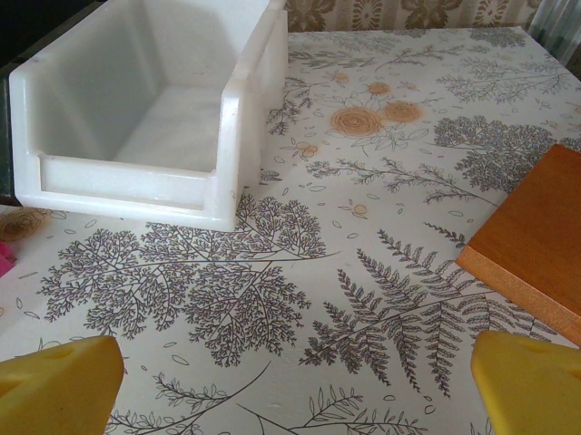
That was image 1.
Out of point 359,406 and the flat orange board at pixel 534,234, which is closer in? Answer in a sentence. The nearer one is point 359,406.
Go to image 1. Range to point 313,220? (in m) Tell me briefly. Roughly 0.217 m.
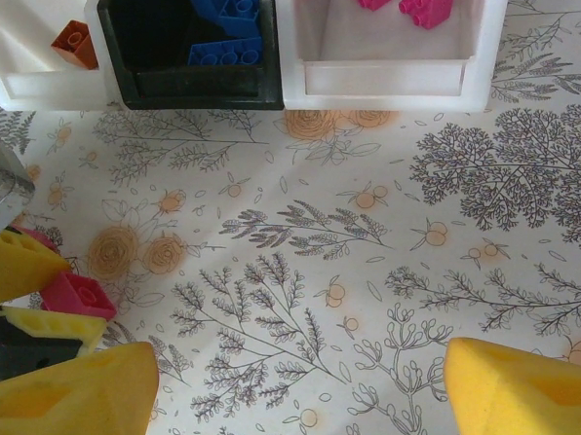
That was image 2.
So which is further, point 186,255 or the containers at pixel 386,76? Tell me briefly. Farther: point 186,255
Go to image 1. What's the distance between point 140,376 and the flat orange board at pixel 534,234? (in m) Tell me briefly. 0.208 m or so.
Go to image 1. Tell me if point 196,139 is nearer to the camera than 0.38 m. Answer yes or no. Yes.
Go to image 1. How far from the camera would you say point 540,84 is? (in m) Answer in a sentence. Point 540,84 sits about 0.317 m away.
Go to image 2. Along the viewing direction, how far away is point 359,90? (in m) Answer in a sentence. It's roughly 0.226 m from the lens.
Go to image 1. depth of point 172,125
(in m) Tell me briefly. Somewhere near 0.281 m.
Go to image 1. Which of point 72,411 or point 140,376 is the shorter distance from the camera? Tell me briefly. Closer: point 72,411
